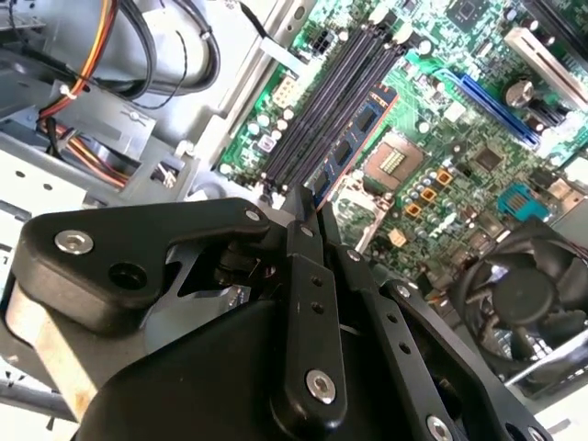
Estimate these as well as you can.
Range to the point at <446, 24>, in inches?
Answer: Around 9.7 in.
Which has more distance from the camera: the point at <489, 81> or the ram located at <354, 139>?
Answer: That's the point at <489, 81>.
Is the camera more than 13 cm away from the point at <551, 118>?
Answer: Yep.
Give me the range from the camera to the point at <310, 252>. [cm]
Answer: It's about 11.2 cm away.
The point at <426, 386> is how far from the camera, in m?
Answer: It's roughly 0.072 m from the lens.
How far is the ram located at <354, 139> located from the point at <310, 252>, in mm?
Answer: About 58 mm, straight-line.
